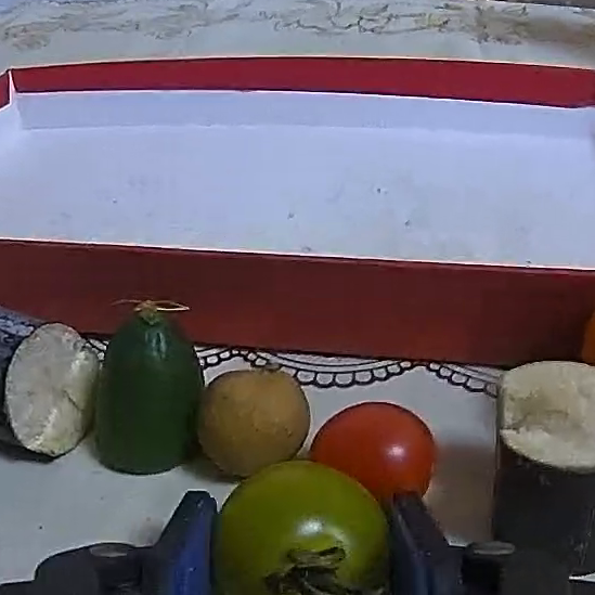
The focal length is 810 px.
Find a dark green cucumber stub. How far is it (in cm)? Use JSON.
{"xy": [149, 380], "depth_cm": 18.4}
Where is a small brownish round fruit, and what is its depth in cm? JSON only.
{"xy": [251, 425], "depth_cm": 18.0}
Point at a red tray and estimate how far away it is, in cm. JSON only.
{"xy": [318, 204], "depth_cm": 30.7}
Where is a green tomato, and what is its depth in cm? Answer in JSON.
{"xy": [299, 546], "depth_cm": 13.8}
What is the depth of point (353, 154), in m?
0.346
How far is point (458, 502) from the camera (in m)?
0.179
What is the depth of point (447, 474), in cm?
18.7
